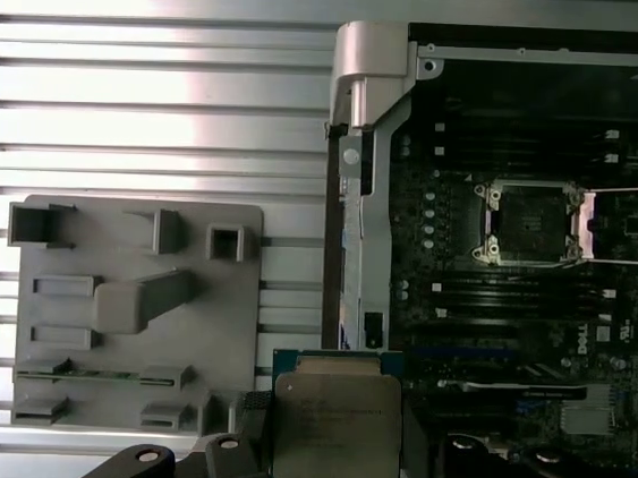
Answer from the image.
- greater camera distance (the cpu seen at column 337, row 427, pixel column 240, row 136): pixel column 240, row 136
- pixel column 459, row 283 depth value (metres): 0.393
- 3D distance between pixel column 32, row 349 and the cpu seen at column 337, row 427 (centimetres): 36.6
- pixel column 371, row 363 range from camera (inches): 6.3
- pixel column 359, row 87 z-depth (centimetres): 24.9
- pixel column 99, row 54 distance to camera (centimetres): 40.8
